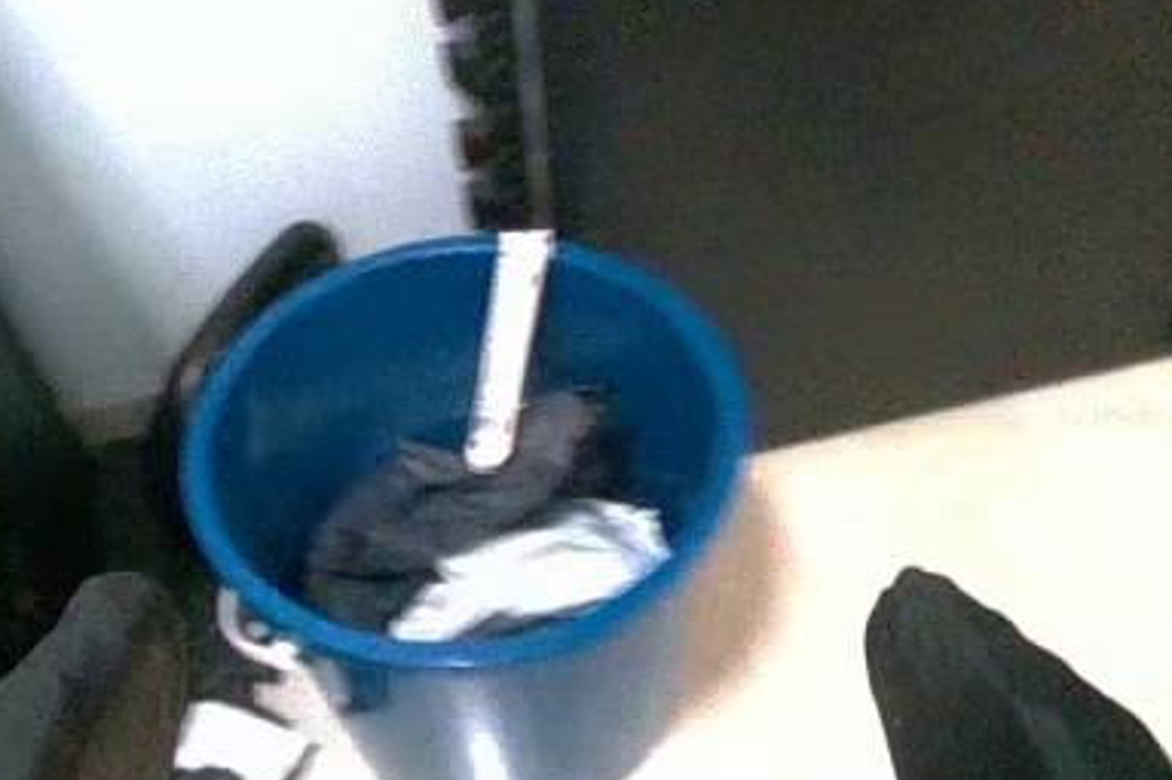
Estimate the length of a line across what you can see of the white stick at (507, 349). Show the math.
Actual span: about 15.2 cm
Edges: (487, 468), (528, 230)
Span in pixels = sqrt((528 - 487)^2 + (468 - 230)^2) = 242 px
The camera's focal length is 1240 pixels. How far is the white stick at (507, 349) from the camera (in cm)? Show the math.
Depth = focal length * actual span / span in pixels = 1240 * 15.2 / 242 = 77.9 cm
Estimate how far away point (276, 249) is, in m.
0.868
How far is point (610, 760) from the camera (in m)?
0.745
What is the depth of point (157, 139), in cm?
88.1
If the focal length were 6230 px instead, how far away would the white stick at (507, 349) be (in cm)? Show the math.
Depth = focal length * actual span / span in pixels = 6230 * 15.2 / 242 = 391.3 cm
